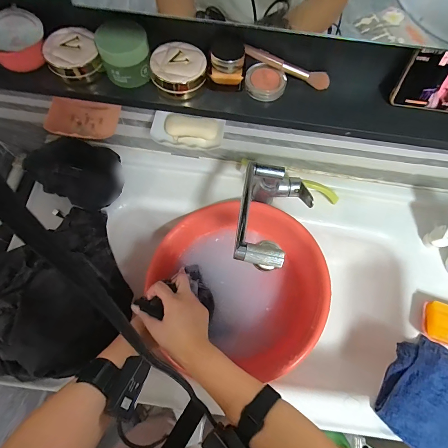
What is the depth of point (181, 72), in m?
0.377
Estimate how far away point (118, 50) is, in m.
0.354
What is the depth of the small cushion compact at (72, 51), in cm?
39.6
